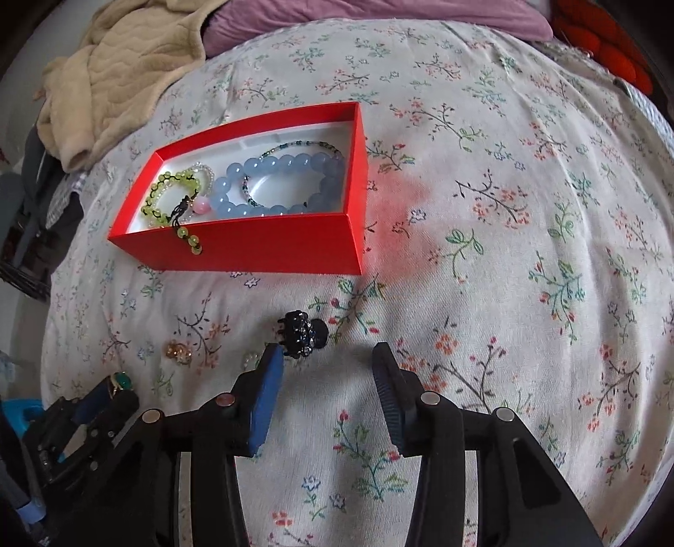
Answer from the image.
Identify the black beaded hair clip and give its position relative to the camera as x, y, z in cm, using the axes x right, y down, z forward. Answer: (-1.4, 2.7, 13.9)
